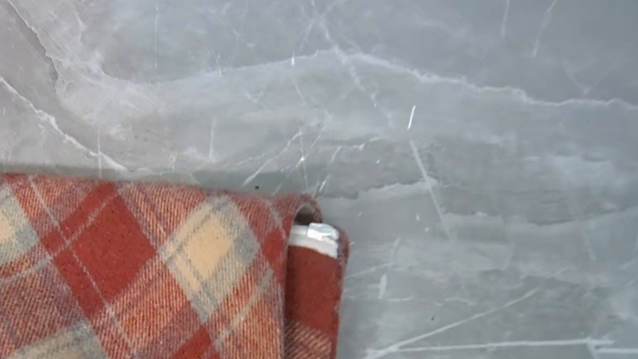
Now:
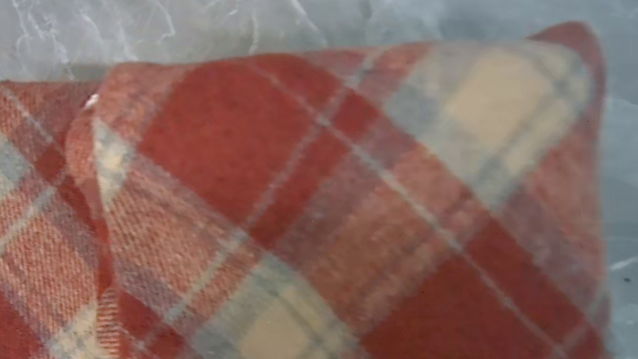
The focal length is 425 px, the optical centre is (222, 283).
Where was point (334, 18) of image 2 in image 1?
[34, 88]
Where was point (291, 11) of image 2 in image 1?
[8, 94]
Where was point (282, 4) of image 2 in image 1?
[2, 91]
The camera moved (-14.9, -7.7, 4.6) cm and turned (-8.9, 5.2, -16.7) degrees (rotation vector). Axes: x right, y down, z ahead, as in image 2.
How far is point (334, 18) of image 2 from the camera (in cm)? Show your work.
In image 1: (34, 88)
Lens distortion: small, but non-square pixels can throw off triangulation
Depth ≈ 19.2 cm
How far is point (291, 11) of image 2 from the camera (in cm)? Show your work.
In image 1: (8, 94)
Lens distortion: small, but non-square pixels can throw off triangulation
Depth ≈ 19.4 cm
